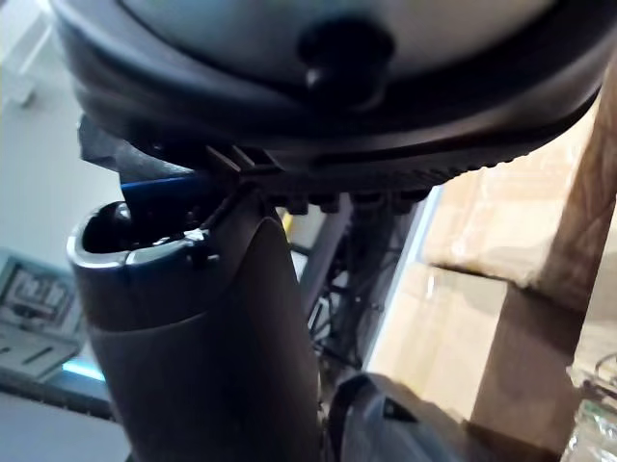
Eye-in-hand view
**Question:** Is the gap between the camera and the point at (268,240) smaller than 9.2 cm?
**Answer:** Yep

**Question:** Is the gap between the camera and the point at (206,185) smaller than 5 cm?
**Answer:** Nope

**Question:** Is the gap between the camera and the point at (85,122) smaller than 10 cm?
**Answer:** Yep

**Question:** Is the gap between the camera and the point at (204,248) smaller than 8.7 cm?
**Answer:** Yep

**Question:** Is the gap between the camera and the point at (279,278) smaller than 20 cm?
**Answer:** Yep

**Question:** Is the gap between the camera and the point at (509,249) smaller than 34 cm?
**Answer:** Yep

